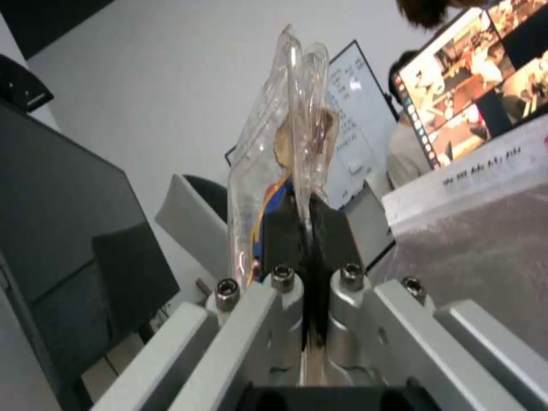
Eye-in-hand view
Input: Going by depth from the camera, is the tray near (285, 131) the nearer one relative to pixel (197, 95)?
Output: Yes
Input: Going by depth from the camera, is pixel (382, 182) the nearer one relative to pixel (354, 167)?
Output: Yes
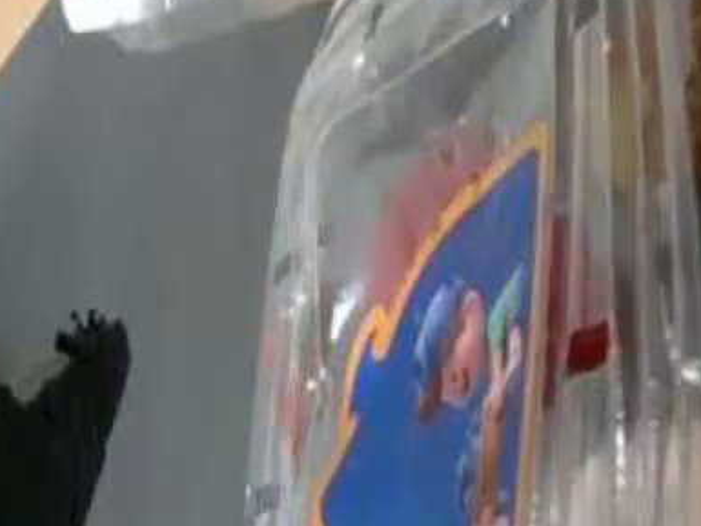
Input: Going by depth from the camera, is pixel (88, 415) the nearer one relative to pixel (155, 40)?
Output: Yes
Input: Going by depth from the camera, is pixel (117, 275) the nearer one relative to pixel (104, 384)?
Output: No
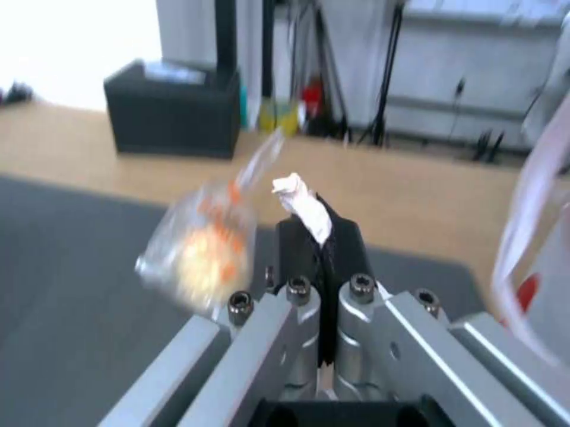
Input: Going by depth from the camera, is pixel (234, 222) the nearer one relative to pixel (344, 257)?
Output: No
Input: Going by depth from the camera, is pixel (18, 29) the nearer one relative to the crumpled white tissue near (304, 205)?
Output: No
